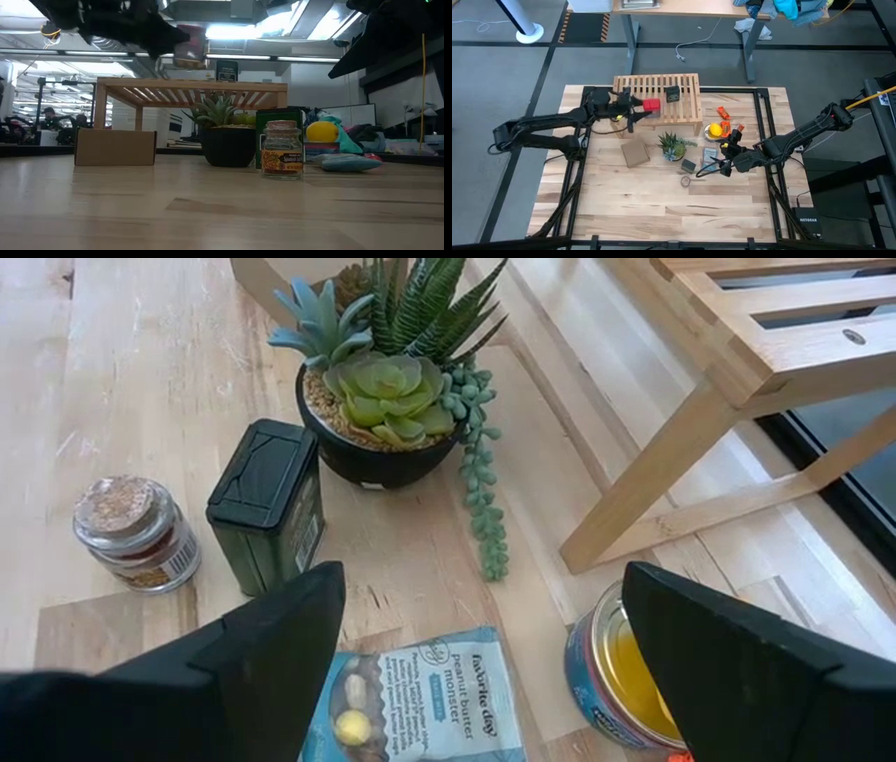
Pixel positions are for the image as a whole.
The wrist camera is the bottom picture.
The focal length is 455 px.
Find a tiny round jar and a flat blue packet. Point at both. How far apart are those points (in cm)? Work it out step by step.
Tiny round jar: pixel (133, 531), depth ~ 20.2 cm
Flat blue packet: pixel (419, 706), depth ~ 21.3 cm
Gap in the image plane ~ 15.2 cm
Depth gap = 21.3 - 20.2 = 1.1 cm
Distance = sqrt(gap in the image plane**2 + depth gap**2) = sqrt(15.2**2 + 1.1**2) = 15.2 cm
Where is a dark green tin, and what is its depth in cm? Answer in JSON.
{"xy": [266, 503], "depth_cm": 18.8}
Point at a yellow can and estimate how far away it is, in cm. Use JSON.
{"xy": [625, 677], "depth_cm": 22.1}
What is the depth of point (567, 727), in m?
0.244
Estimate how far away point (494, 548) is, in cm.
28.5
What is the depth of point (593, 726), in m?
0.243
